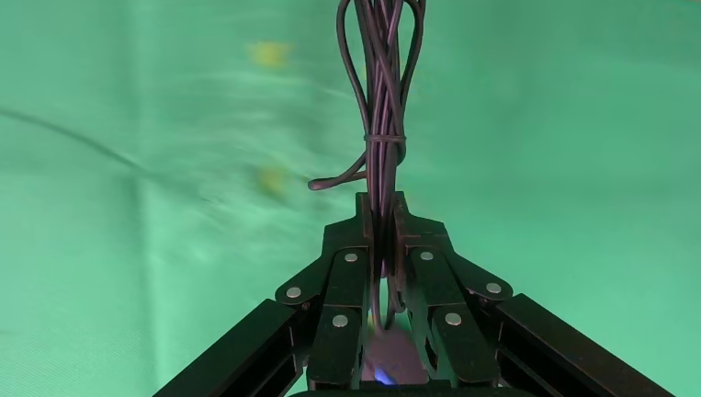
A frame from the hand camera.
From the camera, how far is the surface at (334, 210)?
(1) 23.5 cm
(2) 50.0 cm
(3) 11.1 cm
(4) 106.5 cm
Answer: 1
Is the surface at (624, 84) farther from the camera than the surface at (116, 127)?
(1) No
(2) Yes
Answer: 2
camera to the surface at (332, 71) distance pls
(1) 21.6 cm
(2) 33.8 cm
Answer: 1
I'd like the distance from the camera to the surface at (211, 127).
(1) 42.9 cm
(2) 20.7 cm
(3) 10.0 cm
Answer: 2
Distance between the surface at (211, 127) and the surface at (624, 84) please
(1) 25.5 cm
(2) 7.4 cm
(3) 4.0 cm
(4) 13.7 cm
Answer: 1
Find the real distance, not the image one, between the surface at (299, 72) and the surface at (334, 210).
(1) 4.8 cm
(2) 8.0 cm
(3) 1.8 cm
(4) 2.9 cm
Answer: 2
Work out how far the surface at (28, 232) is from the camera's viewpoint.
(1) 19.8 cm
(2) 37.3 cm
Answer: 1
